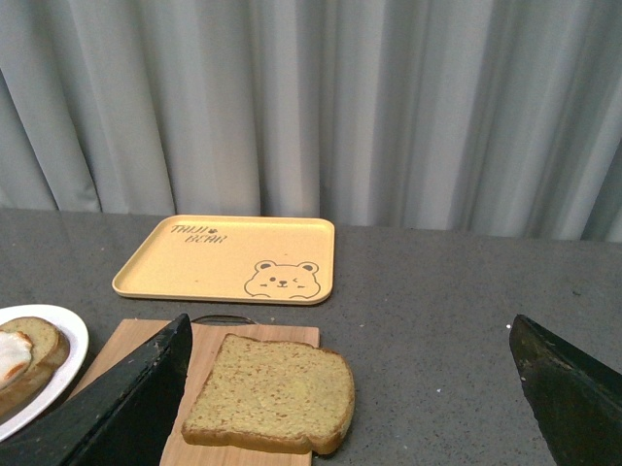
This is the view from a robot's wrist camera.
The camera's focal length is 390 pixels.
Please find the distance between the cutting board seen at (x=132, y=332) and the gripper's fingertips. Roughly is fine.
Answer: 42 cm
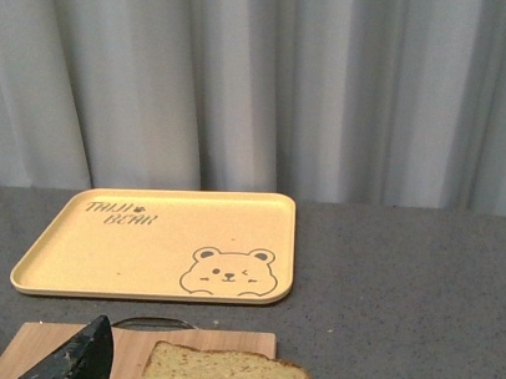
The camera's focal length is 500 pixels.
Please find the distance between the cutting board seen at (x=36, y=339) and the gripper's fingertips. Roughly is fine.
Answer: 42 cm
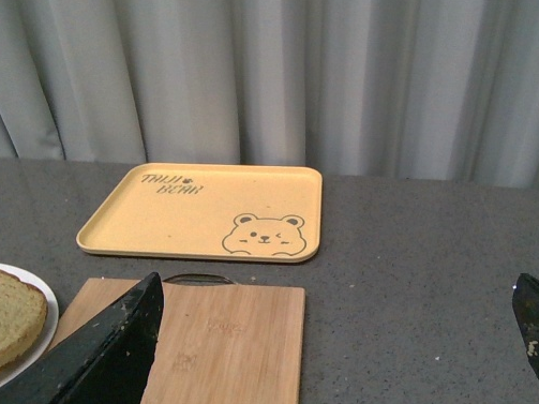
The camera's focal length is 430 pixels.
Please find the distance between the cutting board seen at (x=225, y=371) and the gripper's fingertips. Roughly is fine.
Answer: 30 cm
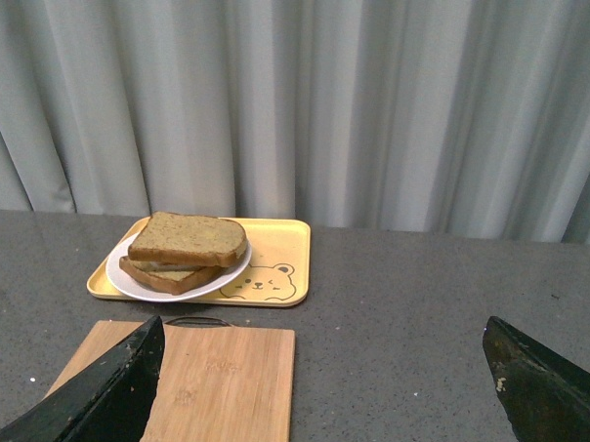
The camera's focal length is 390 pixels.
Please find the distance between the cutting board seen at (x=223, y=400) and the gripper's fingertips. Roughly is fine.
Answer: 30 cm
